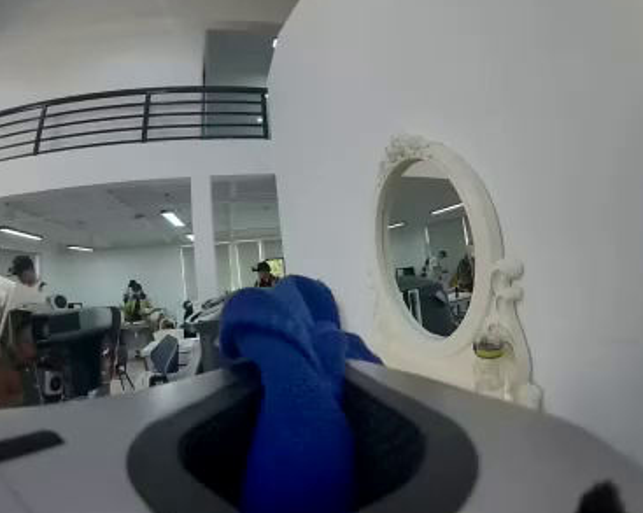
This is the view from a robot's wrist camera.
Input: distance from camera to the spot at pixel (382, 380)?
[A] 124 millimetres
[B] 88 millimetres
Output: [B]
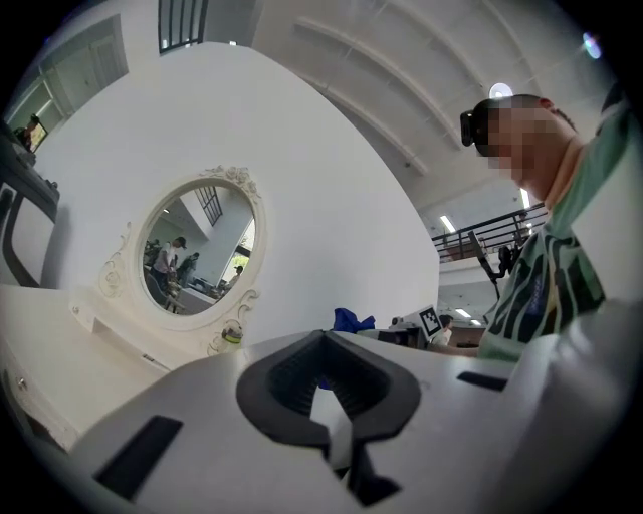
Input: distance from camera to the spot at pixel (375, 285)?
[A] 837 millimetres
[B] 394 millimetres
Output: [A]
